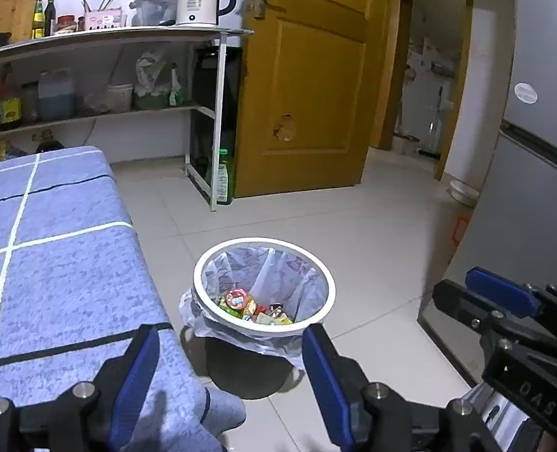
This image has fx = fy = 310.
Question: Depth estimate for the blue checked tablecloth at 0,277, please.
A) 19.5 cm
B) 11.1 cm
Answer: A) 19.5 cm

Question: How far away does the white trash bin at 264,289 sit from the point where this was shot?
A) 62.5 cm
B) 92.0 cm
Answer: A) 62.5 cm

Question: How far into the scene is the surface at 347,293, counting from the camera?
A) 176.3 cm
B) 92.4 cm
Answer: B) 92.4 cm

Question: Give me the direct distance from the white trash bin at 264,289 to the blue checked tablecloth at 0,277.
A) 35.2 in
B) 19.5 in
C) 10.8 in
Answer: B) 19.5 in

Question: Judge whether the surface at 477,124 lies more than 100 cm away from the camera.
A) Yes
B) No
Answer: A) Yes

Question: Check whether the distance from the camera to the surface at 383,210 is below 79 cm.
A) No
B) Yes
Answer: A) No

